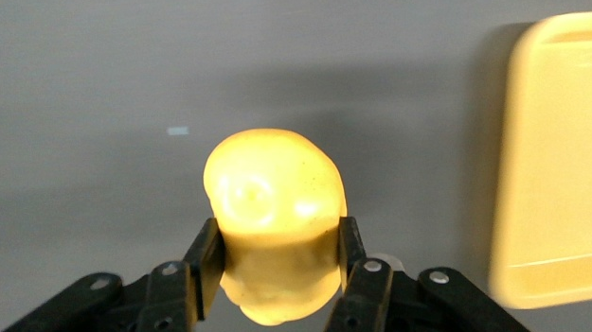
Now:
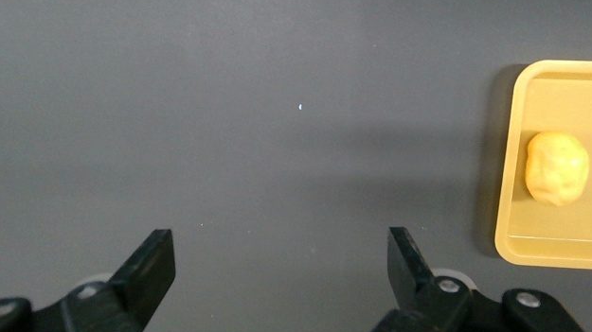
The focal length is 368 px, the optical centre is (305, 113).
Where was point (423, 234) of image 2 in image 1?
hidden
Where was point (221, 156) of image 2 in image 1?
[41, 230]
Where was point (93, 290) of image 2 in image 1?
on the gripper
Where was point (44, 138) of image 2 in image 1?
out of view
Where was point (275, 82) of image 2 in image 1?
[115, 91]
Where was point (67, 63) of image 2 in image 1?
out of view
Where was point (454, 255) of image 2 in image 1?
hidden
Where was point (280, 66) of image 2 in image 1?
[120, 62]
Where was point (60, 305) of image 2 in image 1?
on the gripper
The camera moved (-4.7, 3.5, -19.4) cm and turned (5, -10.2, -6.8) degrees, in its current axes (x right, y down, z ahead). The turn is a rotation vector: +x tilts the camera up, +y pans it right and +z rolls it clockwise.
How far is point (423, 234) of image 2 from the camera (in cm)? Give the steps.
Match in image 1: hidden, so can't triangulate
Estimated depth ≈ 50.1 cm
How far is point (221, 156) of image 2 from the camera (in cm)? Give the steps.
Match in image 1: (41, 230)
Lens distortion: small
With the camera's turn undone = (41, 230) rotated by (-5, 10.2, 6.8) degrees = (112, 226)
Shift in x = 112 − 221 = -109 px
Pixels from centre = 112 − 305 = -193 px
Depth = (focal length × move right − pixels from centre × move ahead) ÷ shift = (368 × (-4.7) − (-193) × (-19.4)) ÷ (-109) = (-1729.6 − 3744.2) ÷ (-109) = -5473.8 ÷ (-109) = 50.2 cm
